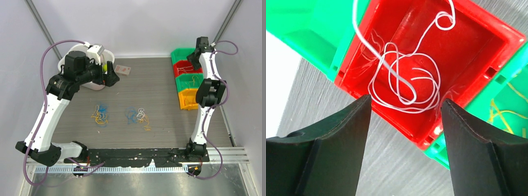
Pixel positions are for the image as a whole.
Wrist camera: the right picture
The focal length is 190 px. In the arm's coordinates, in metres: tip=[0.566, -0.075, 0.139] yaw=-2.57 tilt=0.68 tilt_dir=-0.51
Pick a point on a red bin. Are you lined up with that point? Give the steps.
Red bin: at (467, 24)
Spot straight below the gripper: (436, 70)
Offset right in the picture ≈ 0.033 m
Offset up in the picture ≈ 0.057 m
Picture right, in the arm's axes = (cos(yaw), sin(yaw)) = (cos(-2.57), sin(-2.57)) = (-0.841, -0.541)
Picture up, in the arm's axes = (-sin(yaw), cos(yaw)) = (0.541, -0.841)
Move = offset right × picture right + offset up × picture up = 0.033 × (-0.841, -0.541) + 0.057 × (0.541, -0.841) = (0.003, -0.066) m
Goal = tip + move = (0.566, -0.075) + (0.003, -0.066) = (0.569, -0.141) m
Length of the move = √(0.003² + (-0.066)²) = 0.066 m
Lined up (within 0.02 m)? 0.066 ≥ 0.02, so no
